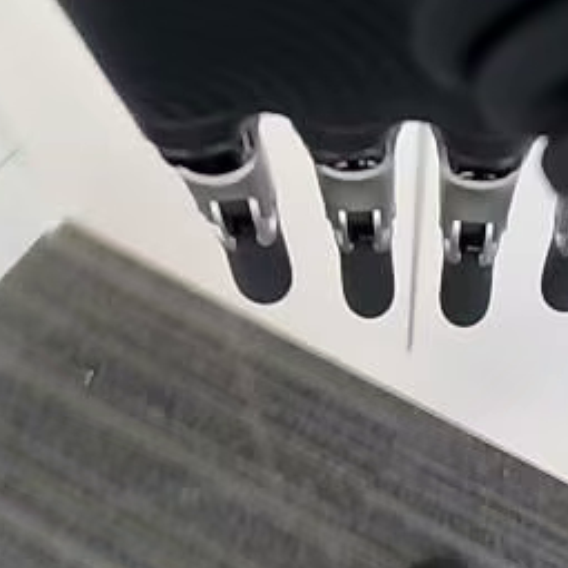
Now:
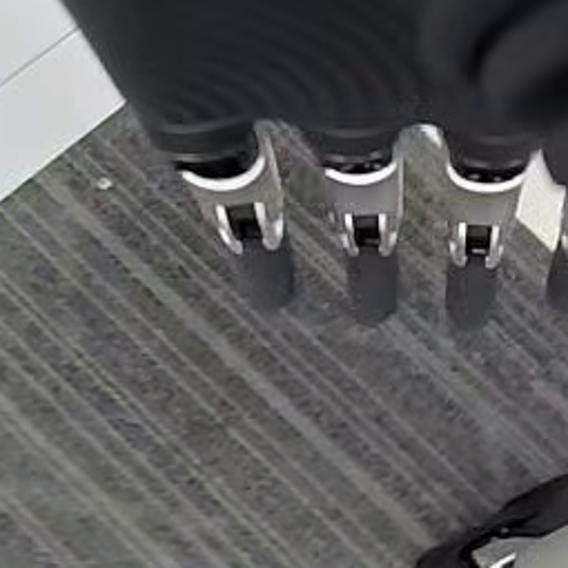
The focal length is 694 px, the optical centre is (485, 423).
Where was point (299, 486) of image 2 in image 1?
out of view
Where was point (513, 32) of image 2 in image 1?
on the gripper
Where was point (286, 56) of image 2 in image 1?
on the gripper
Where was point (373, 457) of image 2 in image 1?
out of view
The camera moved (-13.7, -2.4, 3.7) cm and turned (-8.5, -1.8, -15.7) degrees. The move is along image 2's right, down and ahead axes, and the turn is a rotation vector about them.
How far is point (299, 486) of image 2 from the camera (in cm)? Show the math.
Same point in image 1: out of view, so can't triangulate
Estimated depth ≈ 58.3 cm
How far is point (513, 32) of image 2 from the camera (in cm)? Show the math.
Same point in image 1: it moves with the camera, so can't triangulate
Estimated depth ≈ 5.6 cm
